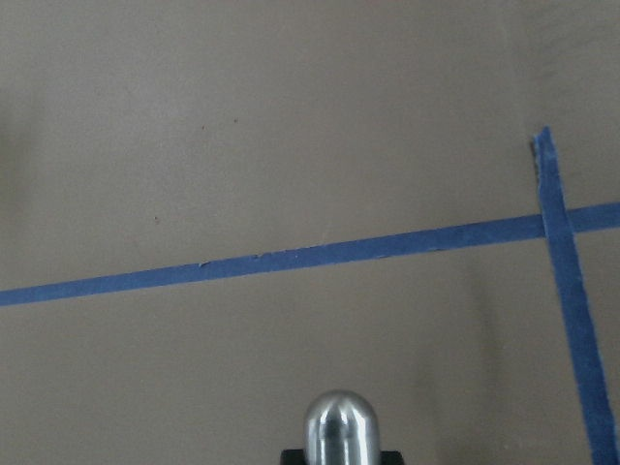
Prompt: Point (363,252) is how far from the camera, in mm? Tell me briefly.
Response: Point (363,252) sits about 209mm away.

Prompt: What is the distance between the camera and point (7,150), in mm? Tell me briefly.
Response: Roughly 315mm.

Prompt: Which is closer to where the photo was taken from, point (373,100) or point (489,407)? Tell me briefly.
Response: Point (489,407) is closest.

